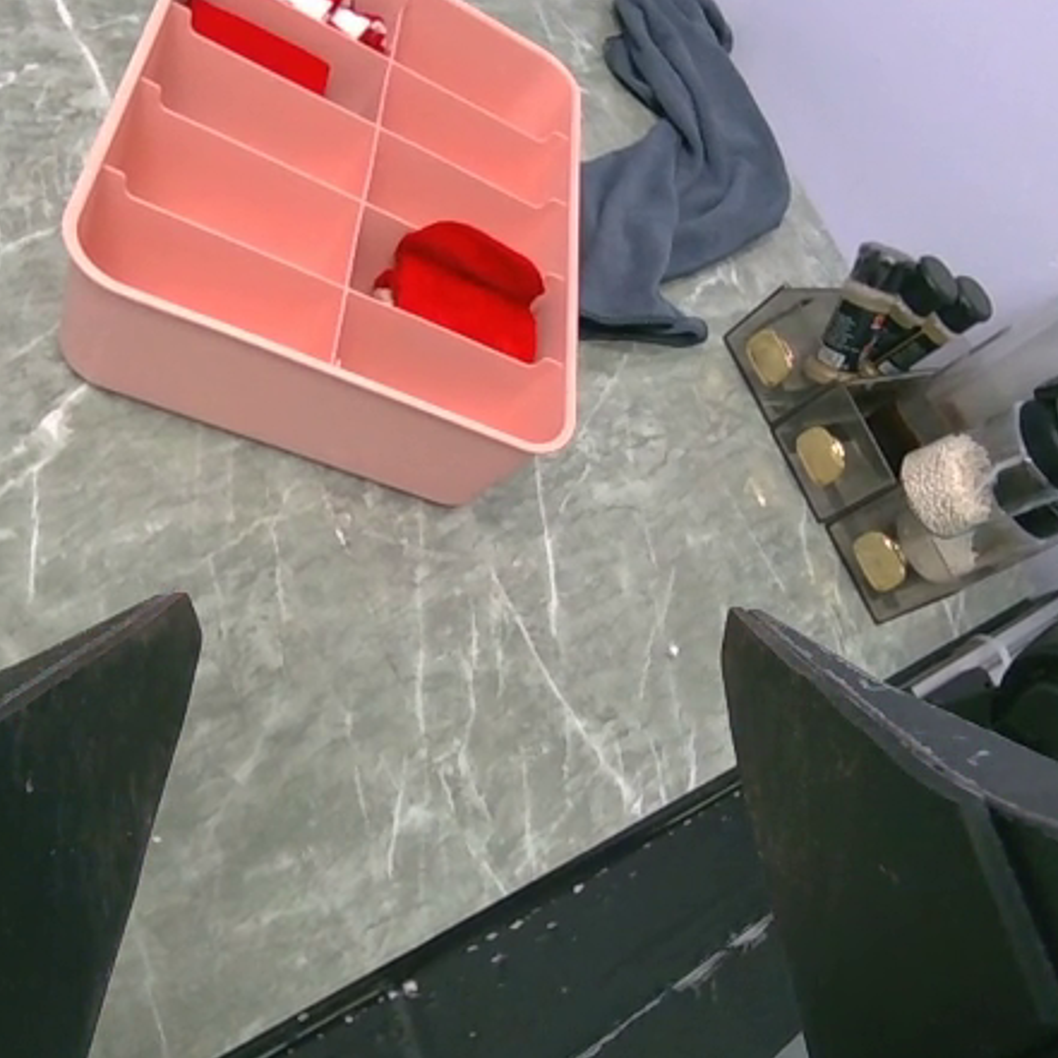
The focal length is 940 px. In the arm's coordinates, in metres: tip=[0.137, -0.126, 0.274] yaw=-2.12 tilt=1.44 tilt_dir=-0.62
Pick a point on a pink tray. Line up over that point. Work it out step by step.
Pink tray: pixel (241, 207)
Where the gripper would land: (101, 871)
Offset right in the picture: about -0.010 m (measured in the arm's xy plane; from this camera angle, the point appears right of the landing spot)
Offset up in the picture: about 0.312 m
Picture right, in the arm's axes = (cos(yaw), sin(yaw)) = (cos(-2.12), sin(-2.12)) = (-0.522, -0.853)
Picture up, in the arm's axes = (-sin(yaw), cos(yaw)) = (0.853, -0.522)
Move = offset right * picture right + offset up * picture up = -0.010 * (-0.522, -0.853) + 0.312 * (0.853, -0.522) = (0.271, -0.154) m
Goal = tip + move = (0.137, -0.126) + (0.271, -0.154) = (0.408, -0.280) m
Length of the move = sqrt(0.271^2 + (-0.154)^2) = 0.312 m
Lined up before the move (within 0.02 m)? 0.312 >= 0.02, so no
